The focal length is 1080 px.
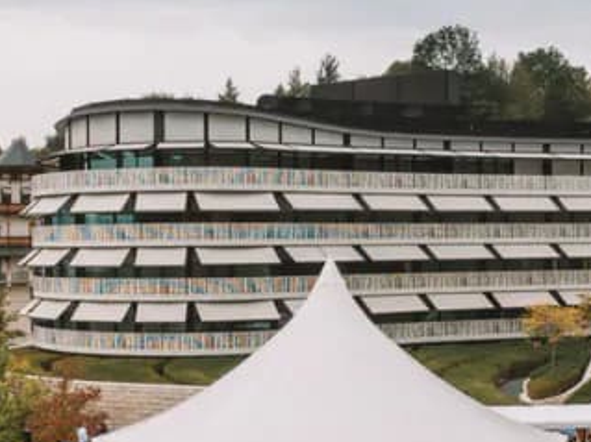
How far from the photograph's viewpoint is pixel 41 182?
2193 inches

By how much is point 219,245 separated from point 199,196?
2514 mm

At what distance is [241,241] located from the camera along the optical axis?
52498 millimetres

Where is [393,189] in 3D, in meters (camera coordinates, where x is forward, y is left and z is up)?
(58.91, -5.13, 1.63)

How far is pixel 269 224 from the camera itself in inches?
2117

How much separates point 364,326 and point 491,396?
55.7ft

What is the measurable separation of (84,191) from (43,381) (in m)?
15.3

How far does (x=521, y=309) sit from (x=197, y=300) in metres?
20.6

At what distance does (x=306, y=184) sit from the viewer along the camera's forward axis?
55379 mm

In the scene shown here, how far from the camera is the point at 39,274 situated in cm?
5893

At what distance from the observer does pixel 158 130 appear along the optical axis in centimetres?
5360

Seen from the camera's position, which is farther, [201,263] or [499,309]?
[499,309]

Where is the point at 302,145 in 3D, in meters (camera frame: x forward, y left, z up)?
(56.50, -0.31, 3.87)

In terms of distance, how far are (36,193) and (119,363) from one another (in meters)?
12.2

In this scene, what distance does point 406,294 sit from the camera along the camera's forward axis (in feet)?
192

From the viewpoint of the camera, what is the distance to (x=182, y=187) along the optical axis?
52.0m

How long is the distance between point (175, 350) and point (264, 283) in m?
5.56

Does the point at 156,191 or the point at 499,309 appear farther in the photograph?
the point at 499,309

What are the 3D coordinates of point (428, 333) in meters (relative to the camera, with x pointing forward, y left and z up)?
(58.99, -7.08, -6.09)

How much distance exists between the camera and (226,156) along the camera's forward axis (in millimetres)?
54663
